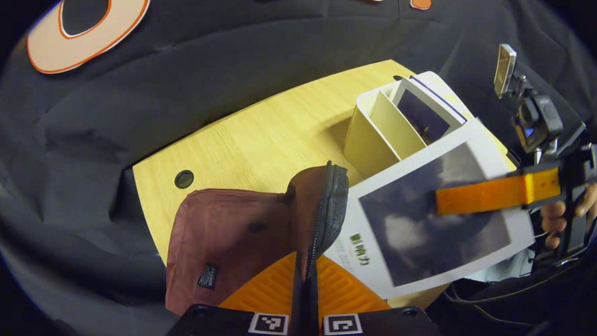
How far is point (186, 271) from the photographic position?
12.90 inches

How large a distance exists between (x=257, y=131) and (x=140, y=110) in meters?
0.335

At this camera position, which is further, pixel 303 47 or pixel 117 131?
pixel 303 47

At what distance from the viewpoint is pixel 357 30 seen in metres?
0.506

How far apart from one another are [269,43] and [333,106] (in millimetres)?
320

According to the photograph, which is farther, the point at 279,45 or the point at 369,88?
the point at 369,88

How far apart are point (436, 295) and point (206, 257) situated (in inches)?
21.37

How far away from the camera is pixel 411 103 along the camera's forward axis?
40.5cm

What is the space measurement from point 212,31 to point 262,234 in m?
0.454

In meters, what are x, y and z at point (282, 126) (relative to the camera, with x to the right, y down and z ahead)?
(-0.046, -0.138, 0.615)

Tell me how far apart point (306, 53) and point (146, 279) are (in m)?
0.919

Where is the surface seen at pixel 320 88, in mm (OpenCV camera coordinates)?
(79, -320, 707)

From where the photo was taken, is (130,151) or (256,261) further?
(130,151)

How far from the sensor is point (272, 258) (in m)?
0.352

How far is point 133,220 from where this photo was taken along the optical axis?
0.462 m

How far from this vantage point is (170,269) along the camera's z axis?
324 mm

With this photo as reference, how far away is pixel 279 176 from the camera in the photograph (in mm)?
533

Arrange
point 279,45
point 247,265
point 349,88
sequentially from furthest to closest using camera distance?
point 349,88, point 279,45, point 247,265

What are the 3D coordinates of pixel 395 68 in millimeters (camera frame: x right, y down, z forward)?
(440, -517, 811)

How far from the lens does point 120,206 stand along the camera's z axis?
44.5 centimetres

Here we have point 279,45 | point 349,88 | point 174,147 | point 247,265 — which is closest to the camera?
point 247,265

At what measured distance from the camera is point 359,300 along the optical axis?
3.13 inches

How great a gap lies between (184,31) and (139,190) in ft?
1.609
